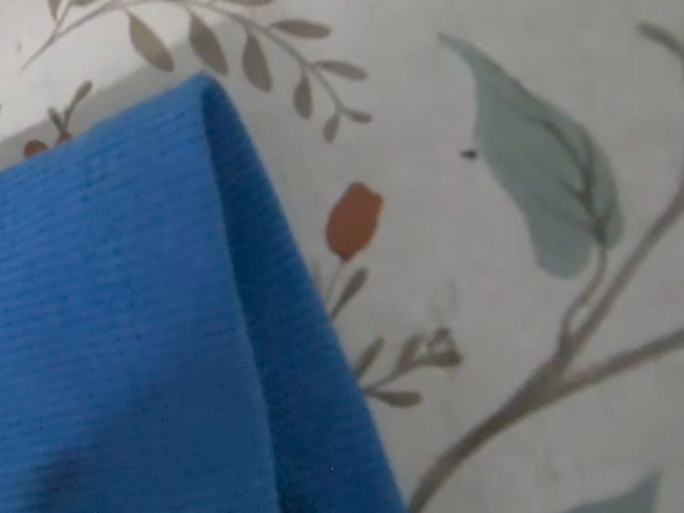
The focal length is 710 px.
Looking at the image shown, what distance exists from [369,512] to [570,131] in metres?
0.052

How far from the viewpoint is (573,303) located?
0.341 ft

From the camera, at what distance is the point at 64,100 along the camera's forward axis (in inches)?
4.21

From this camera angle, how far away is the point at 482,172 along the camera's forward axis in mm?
105

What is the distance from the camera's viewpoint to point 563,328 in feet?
0.341

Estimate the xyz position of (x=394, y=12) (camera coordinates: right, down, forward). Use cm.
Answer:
(0.6, -3.2, 10.6)

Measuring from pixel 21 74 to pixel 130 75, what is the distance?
0.020m

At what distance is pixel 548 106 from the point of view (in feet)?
0.345

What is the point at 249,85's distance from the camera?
0.106m

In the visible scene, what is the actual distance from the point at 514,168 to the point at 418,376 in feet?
0.093

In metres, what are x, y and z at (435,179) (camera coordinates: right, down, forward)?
(0.011, -0.010, 0.105)

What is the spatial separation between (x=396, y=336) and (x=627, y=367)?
26 millimetres

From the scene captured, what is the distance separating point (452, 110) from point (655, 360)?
37mm

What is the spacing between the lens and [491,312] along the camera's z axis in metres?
0.104

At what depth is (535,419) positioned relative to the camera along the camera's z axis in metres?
0.103

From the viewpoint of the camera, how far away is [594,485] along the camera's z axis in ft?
0.338

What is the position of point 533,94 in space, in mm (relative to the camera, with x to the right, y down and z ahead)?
(23, -20, 105)

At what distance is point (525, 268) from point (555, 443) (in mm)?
21
